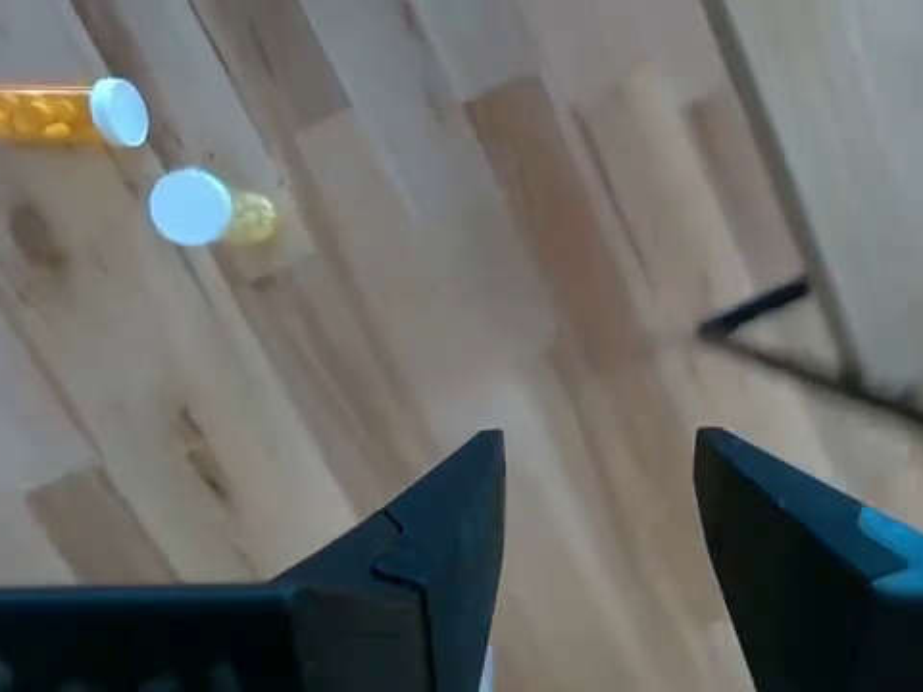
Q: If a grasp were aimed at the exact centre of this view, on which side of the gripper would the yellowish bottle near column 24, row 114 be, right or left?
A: left
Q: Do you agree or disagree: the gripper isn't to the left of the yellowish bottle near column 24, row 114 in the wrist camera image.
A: agree
